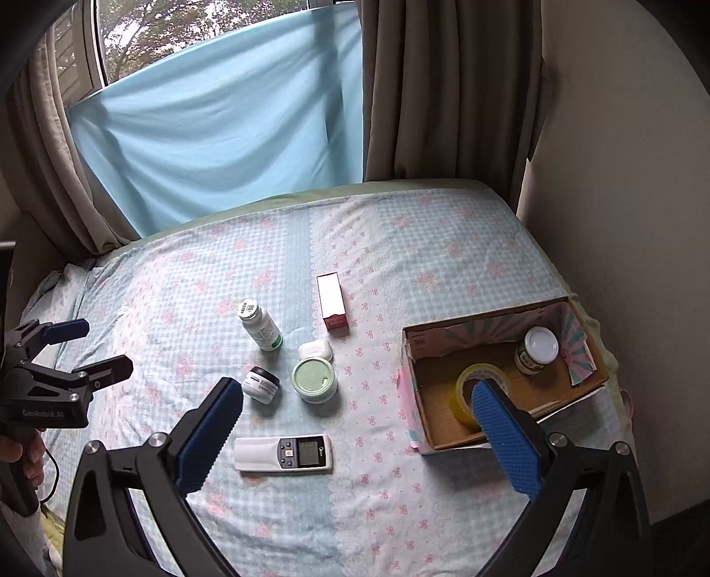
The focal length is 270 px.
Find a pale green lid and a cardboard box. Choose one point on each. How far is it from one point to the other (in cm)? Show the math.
Pale green lid: pixel (314, 381), depth ≈ 40.6 cm
Cardboard box: pixel (437, 351), depth ≈ 42.3 cm
Difference in the image plane ≈ 20.1 cm
Depth difference = 42.3 − 40.6 = 1.7 cm
Distance = √(difference in the image plane² + depth difference²) = √(20.1² + 1.7²) = 20.2 cm
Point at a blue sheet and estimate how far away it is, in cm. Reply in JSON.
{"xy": [255, 113], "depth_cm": 73.7}
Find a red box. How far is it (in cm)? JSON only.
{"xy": [329, 285], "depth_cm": 52.8}
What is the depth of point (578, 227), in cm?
57.3
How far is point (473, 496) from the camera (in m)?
0.29
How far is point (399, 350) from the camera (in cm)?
46.2
